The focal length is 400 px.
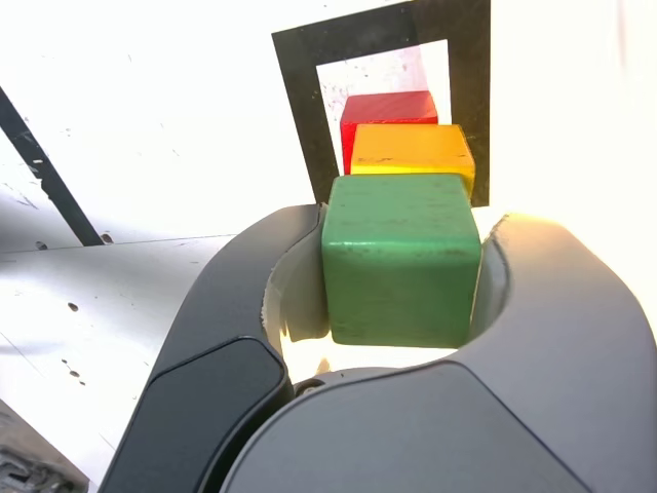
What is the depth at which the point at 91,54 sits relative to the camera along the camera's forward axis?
211 millimetres

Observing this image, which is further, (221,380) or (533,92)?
(533,92)

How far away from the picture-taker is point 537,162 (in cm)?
20.1

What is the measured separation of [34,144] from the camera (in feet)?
0.83

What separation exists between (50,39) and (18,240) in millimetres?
174

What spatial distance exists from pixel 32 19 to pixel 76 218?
0.13m

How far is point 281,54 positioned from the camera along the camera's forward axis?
0.19m

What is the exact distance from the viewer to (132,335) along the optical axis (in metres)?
0.36

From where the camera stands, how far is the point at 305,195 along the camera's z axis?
23.9 cm

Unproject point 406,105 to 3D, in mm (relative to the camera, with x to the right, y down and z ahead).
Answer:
(36, -63, 178)

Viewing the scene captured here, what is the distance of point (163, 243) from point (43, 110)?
107mm

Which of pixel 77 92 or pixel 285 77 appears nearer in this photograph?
pixel 285 77

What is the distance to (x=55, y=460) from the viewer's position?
8.692ft

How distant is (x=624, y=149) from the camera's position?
7.46 inches

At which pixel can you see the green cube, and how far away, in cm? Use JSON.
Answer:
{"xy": [401, 257], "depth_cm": 9.5}

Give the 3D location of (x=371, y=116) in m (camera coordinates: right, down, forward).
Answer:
(0.019, -0.056, 0.171)

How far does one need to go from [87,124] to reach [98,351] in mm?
244

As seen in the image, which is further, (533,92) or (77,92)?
(77,92)
